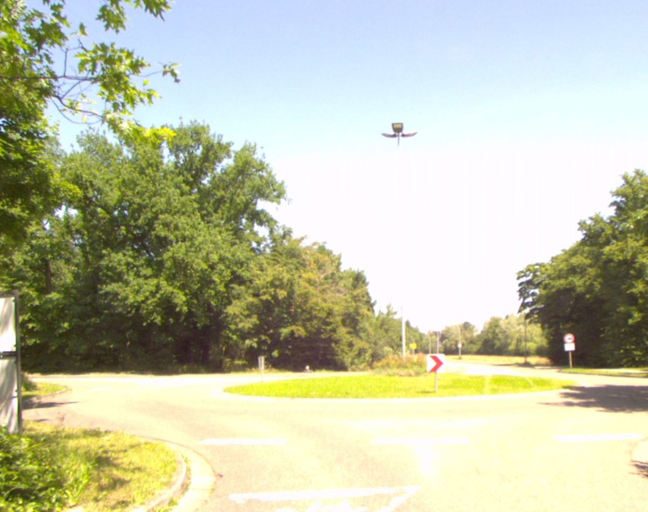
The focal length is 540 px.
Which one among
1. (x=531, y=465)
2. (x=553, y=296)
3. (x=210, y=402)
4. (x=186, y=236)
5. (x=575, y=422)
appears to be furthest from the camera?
(x=553, y=296)

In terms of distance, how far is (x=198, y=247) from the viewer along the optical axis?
122 ft

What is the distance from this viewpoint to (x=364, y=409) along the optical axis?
1317 cm

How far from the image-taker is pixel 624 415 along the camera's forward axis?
435 inches

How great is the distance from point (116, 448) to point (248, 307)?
29.0 metres

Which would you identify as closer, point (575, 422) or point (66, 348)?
point (575, 422)

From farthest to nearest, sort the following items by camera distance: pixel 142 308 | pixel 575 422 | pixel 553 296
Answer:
pixel 553 296 > pixel 142 308 > pixel 575 422

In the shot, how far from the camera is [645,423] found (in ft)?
32.7

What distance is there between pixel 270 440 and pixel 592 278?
132 feet

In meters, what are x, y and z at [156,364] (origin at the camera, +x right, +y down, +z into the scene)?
(-12.20, 8.17, 40.37)

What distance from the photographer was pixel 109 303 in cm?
3950

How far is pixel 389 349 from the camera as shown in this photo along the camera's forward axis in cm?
4302

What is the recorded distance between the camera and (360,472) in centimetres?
668

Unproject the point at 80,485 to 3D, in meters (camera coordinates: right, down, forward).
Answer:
(-2.60, 2.46, 5.70)

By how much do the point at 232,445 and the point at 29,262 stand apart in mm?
35911

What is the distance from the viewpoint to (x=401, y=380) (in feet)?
62.9

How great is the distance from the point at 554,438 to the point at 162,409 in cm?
1078

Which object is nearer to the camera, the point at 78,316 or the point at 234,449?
the point at 234,449

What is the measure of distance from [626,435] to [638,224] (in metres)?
7.64

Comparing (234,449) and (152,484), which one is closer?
(152,484)

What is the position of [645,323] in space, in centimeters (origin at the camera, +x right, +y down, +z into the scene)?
(2165, 438, 3379)

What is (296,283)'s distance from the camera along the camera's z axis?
37505mm

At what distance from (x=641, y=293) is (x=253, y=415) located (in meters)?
30.5
